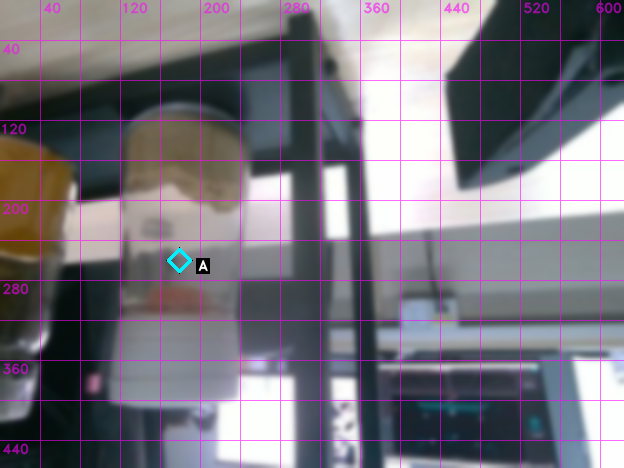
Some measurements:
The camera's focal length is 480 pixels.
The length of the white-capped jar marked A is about 15.5 centimetres.
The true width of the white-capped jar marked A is 6.6 centimetres.
